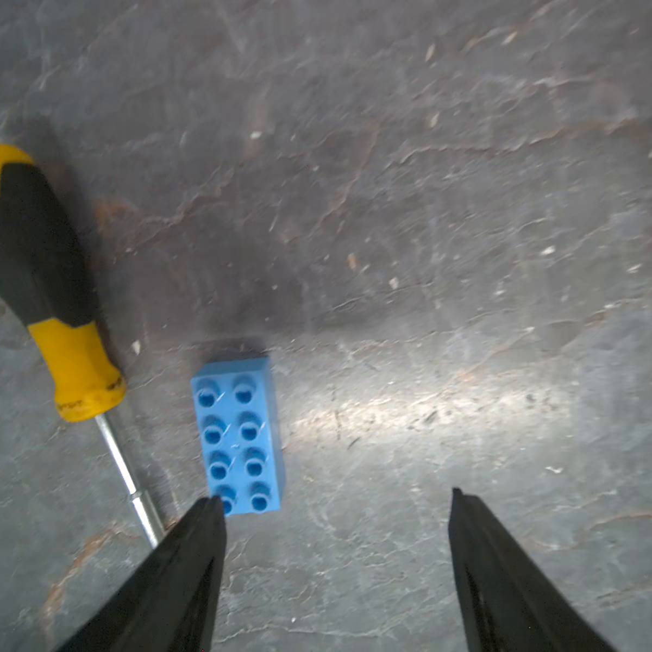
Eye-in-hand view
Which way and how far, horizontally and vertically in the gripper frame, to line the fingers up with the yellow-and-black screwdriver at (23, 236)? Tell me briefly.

You'd move 11.6 cm left and 5.2 cm up.

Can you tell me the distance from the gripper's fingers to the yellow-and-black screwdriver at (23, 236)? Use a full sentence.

The distance separating the yellow-and-black screwdriver at (23, 236) from the fingertips is 14.7 cm.

